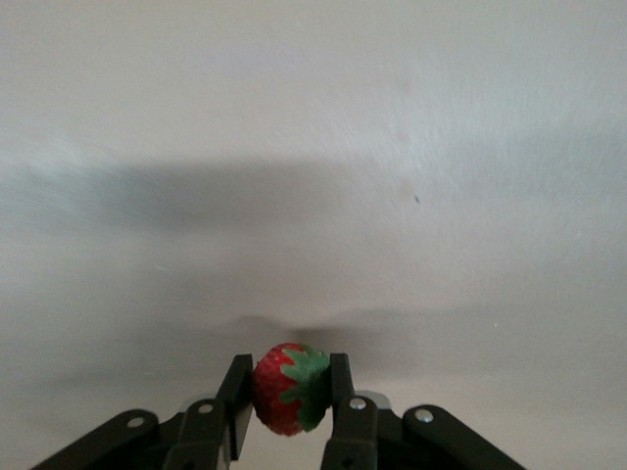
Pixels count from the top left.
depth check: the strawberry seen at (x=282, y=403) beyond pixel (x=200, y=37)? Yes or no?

no

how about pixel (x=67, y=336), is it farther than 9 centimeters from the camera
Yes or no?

yes

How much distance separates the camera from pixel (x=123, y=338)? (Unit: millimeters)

187 millimeters

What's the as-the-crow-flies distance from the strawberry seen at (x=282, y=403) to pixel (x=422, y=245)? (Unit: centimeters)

9.4 centimeters

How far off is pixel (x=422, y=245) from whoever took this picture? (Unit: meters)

0.179 meters

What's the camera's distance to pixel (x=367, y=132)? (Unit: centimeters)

16.9 centimeters

